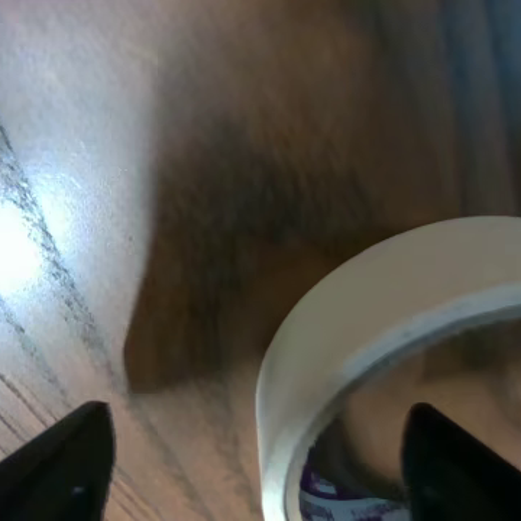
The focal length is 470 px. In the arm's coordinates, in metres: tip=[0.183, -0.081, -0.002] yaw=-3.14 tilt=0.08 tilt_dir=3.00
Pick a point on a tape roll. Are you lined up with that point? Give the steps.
Tape roll: at (473, 272)
Where the gripper would land: (249, 427)
Error right in the image ≈ 0.033 m
Error up in the image ≈ 0.039 m
Image right, in the arm's axes = (cos(yaw), sin(yaw)) = (cos(-3.14), sin(-3.14)) = (-1.000, -0.002)
Image up, in the arm's axes = (-sin(yaw), cos(yaw)) = (0.002, -1.000)
Move = error right × image right + error up × image up = 0.033 × (-1.000, -0.002) + 0.039 × (0.002, -1.000) = (-0.033, -0.039) m
Goal = tip + move = (0.183, -0.081) + (-0.033, -0.039) = (0.150, -0.120) m
Distance to move = √((-0.033)² + (-0.039)²) = 0.051 m
Lined up (within 0.02 m)? 0.051 ≥ 0.02, so no
